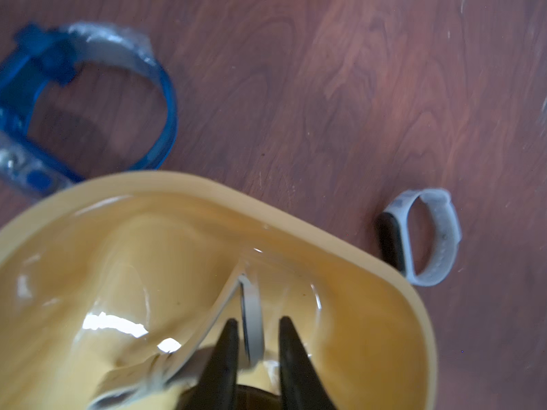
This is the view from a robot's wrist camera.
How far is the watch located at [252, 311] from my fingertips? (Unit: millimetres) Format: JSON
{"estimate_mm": 12}
